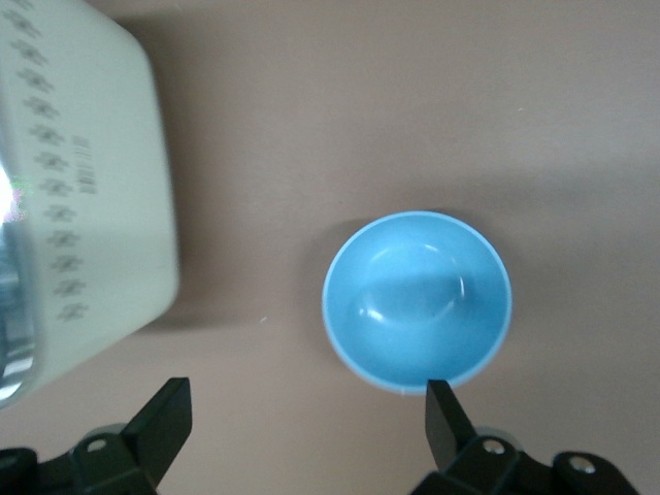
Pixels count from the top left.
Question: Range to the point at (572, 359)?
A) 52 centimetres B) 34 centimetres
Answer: B) 34 centimetres

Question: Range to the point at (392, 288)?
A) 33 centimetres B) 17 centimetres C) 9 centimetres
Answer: A) 33 centimetres

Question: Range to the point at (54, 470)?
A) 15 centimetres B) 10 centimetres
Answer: B) 10 centimetres

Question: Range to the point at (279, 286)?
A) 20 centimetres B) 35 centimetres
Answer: B) 35 centimetres

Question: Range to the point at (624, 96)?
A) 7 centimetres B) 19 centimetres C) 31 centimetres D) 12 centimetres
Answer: C) 31 centimetres

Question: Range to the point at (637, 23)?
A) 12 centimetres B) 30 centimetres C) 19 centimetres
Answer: B) 30 centimetres

